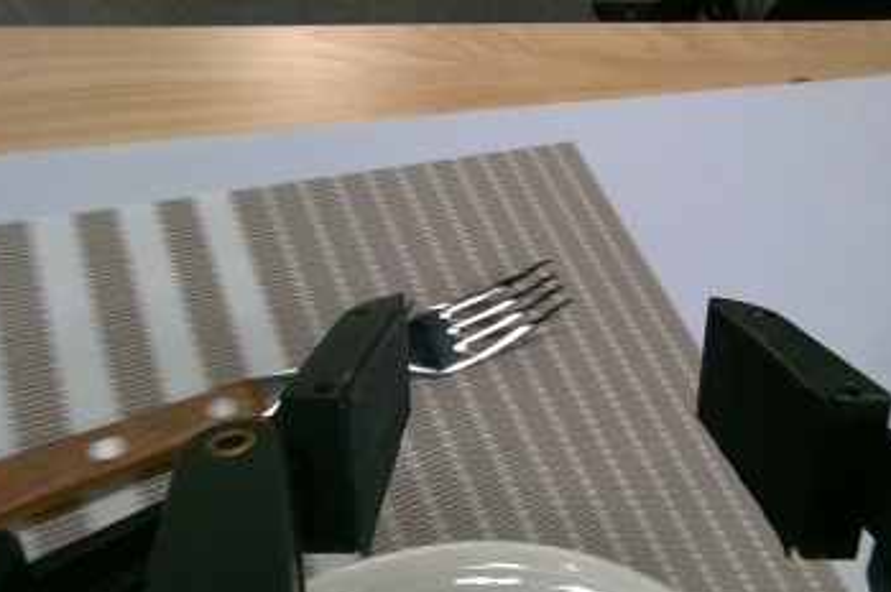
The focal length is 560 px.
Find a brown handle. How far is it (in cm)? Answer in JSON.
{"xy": [31, 481], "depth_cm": 13.0}
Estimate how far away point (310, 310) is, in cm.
18.3
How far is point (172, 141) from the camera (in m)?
0.20
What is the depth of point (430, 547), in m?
0.14
